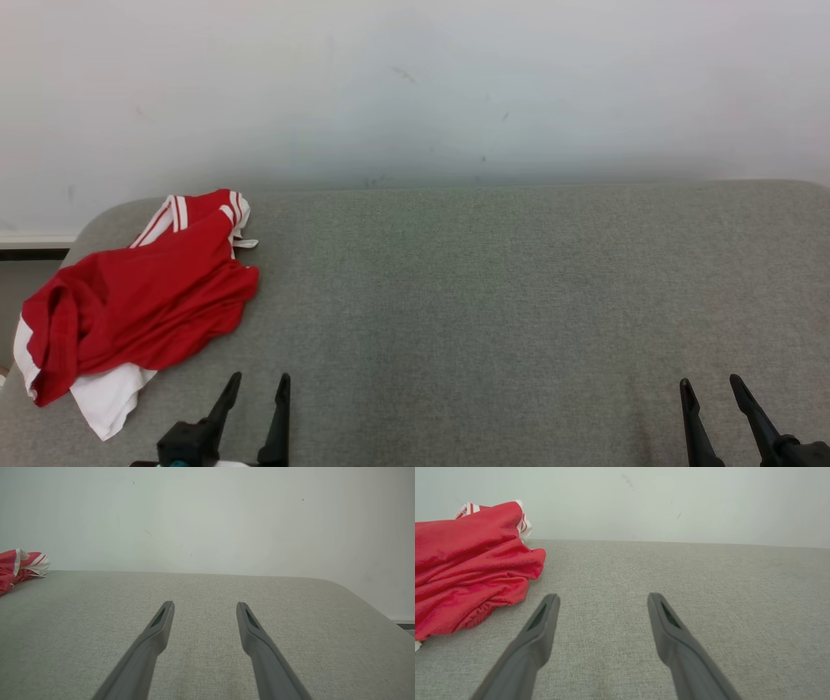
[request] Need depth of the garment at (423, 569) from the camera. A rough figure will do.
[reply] 16 centimeters
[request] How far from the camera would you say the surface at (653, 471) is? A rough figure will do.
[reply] 53 centimeters
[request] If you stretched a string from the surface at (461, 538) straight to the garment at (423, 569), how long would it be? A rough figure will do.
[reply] 4 centimeters
